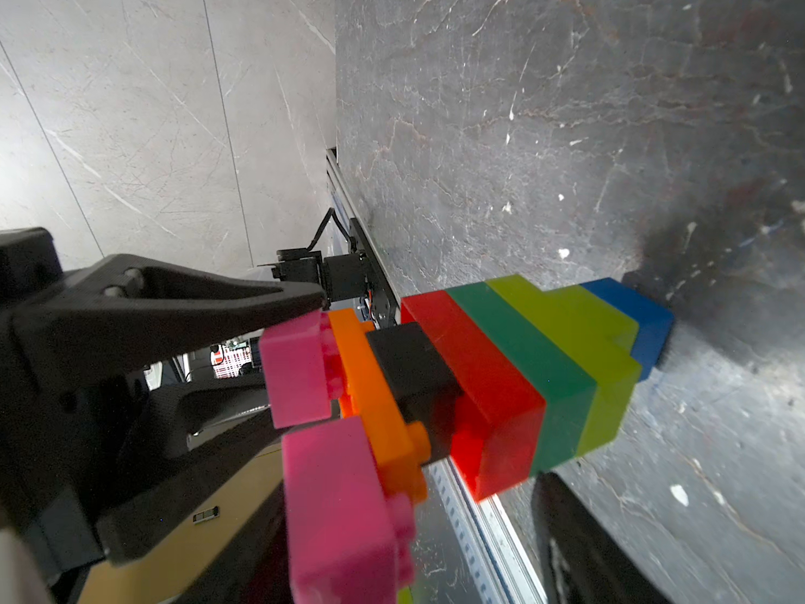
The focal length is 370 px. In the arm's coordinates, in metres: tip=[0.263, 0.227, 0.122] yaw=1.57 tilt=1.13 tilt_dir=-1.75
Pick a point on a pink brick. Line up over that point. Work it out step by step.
Pink brick: at (350, 530)
Where the gripper would land: (523, 450)
Gap right in the image ~ 0.016 m, after correcting for the viewing angle (in raw pixels, the point is left of the landing spot)
Gap up in the image ~ 0.015 m, after correcting for the viewing angle (in raw pixels, the point is below the landing spot)
Image right, in the arm's axes = (cos(yaw), sin(yaw)) = (cos(1.57), sin(1.57)) = (0.001, 1.000)
Image up, in the arm's axes = (-sin(yaw), cos(yaw)) = (-1.000, 0.001)
Move = gap right * image right + gap up * image up = 0.016 * (0.001, 1.000) + 0.015 * (-1.000, 0.001) = (-0.015, 0.016) m
Goal = tip + move = (0.263, 0.227) + (-0.015, 0.016) = (0.248, 0.243) m
Distance to move = sqrt((-0.015)**2 + 0.016**2) = 0.022 m
Already lined up (within 0.02 m)? 0.022 >= 0.02, so no
